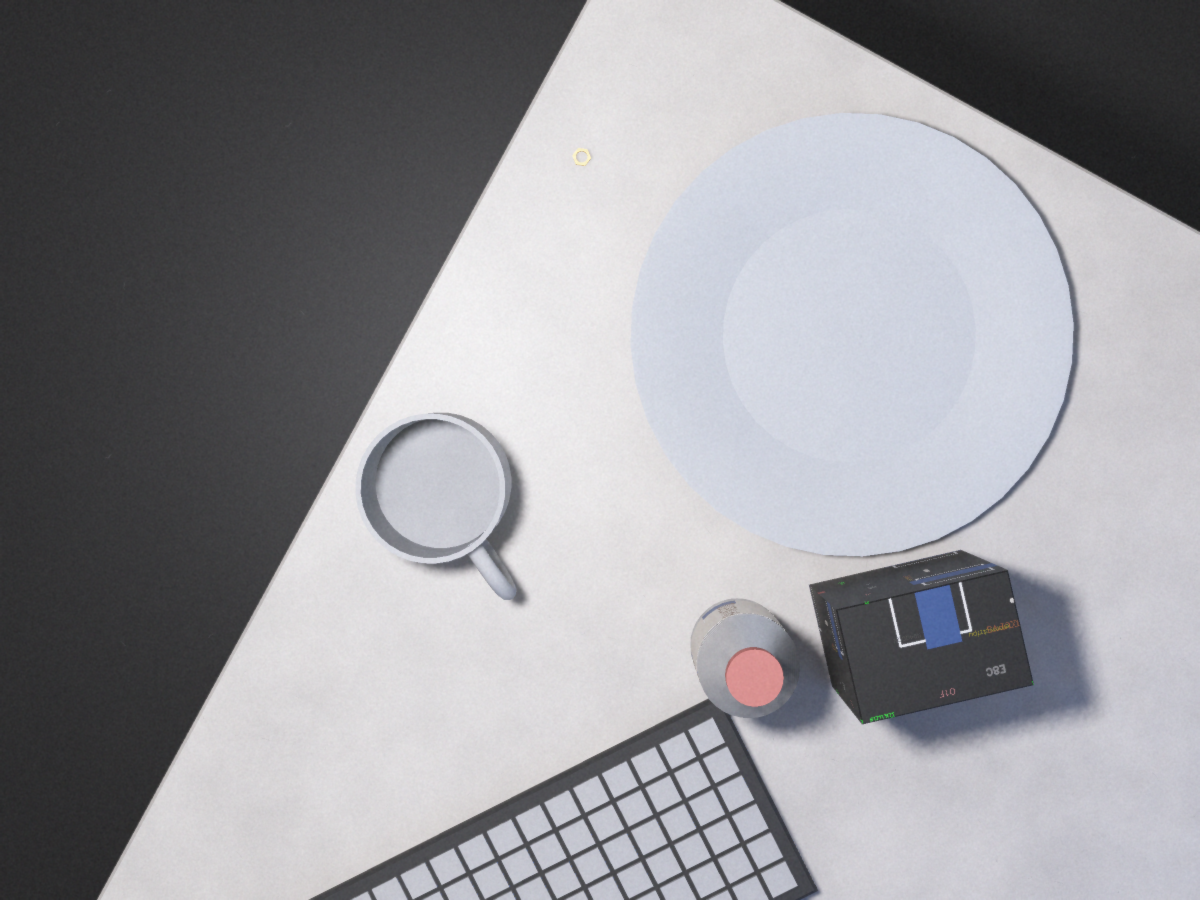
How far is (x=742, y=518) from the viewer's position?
1.337 meters

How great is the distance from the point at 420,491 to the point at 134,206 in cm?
76.3

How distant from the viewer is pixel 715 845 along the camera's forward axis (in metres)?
1.343

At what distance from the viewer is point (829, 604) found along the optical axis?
1232mm

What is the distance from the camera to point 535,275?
135.2cm

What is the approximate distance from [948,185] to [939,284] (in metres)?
0.058

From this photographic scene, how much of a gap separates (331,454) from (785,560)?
0.747 metres

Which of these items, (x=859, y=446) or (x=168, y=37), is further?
(x=168, y=37)

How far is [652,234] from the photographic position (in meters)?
1.351

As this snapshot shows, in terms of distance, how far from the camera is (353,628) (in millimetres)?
1357

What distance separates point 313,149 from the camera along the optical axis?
2007 mm

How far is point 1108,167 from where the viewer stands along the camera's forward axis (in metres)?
2.007

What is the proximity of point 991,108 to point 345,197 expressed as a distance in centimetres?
57.4

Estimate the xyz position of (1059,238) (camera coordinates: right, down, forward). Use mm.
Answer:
(272, -125, 1351)

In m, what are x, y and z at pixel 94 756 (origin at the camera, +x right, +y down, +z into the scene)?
(-0.448, 0.272, 2.020)

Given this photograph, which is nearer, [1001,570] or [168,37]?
[1001,570]

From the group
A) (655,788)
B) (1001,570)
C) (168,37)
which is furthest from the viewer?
(168,37)
